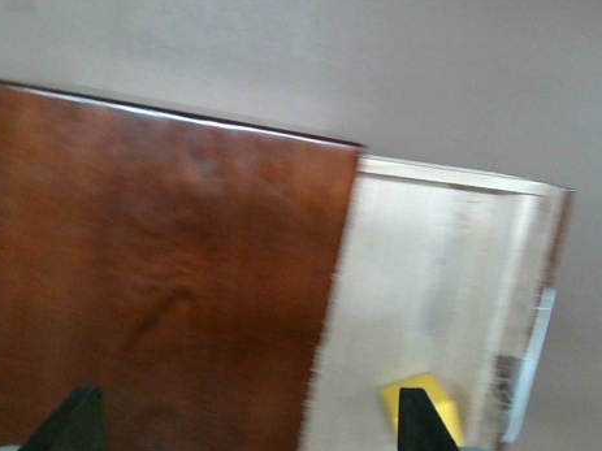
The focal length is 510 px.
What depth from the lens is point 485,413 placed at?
1.437ft

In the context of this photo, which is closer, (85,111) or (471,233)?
(85,111)

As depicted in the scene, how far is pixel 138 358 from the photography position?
0.34 meters

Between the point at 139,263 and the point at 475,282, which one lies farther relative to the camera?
the point at 475,282

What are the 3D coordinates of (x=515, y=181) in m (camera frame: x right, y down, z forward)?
(0.163, -0.034, 0.387)

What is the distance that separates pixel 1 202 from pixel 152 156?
9.9 centimetres

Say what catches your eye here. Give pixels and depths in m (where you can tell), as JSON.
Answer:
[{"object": "drawer", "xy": [436, 270], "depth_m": 0.453}, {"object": "box", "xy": [135, 281], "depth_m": 0.328}, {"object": "block", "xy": [446, 411]}]

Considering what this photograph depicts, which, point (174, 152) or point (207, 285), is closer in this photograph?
point (174, 152)

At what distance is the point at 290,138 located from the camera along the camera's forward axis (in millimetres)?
316

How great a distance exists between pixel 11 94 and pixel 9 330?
154 mm

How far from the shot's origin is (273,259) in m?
0.33

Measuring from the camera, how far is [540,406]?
626 millimetres

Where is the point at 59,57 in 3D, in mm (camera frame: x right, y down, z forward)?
(-239, -166, 483)

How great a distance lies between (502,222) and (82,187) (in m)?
0.33

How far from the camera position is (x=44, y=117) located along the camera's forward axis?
0.979ft

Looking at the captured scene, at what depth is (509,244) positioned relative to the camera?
0.42m

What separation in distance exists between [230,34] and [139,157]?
0.24 metres

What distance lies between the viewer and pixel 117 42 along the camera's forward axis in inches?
19.08
